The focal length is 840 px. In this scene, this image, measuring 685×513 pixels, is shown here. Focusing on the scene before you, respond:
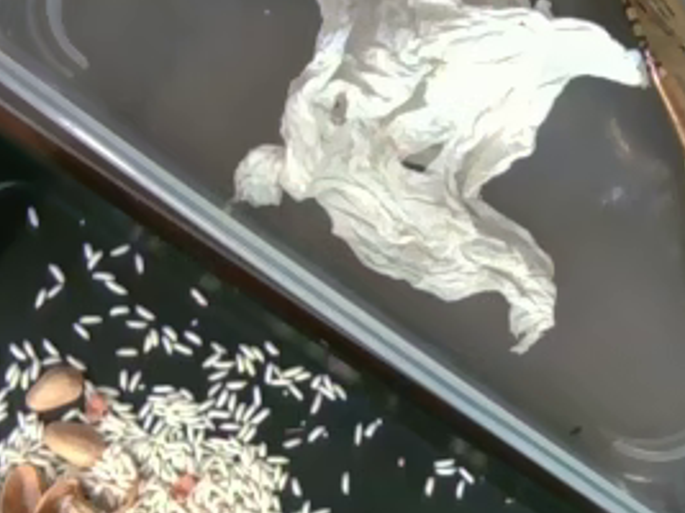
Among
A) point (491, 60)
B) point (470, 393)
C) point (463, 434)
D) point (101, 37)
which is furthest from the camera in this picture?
point (101, 37)

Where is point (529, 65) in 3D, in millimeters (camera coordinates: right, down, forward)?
(55, -56, 244)

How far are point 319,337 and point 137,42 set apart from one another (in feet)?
0.379

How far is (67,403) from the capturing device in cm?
28.4

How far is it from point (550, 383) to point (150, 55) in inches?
6.83

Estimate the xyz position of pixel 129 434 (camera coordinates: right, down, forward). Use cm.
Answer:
(-6.7, 5.8, 28.1)

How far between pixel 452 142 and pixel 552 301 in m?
0.067

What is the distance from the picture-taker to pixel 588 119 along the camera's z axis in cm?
28.5

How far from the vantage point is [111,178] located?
0.293m

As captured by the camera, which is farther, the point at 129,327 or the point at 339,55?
the point at 129,327

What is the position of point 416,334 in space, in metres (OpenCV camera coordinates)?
(0.025, 0.026, 0.278)

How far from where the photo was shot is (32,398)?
0.285 metres

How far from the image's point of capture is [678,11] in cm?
27.0

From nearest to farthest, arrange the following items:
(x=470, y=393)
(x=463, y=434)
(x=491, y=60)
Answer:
(x=470, y=393) < (x=491, y=60) < (x=463, y=434)

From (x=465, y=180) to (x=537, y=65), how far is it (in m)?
0.041

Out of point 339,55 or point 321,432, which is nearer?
point 339,55

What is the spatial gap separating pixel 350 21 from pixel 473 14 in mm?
36

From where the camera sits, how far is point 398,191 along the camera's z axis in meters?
0.257

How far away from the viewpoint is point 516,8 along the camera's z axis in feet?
0.793

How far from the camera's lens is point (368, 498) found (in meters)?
0.276

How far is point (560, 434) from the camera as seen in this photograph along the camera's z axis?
272mm

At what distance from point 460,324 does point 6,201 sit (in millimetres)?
154

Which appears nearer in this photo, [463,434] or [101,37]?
[463,434]
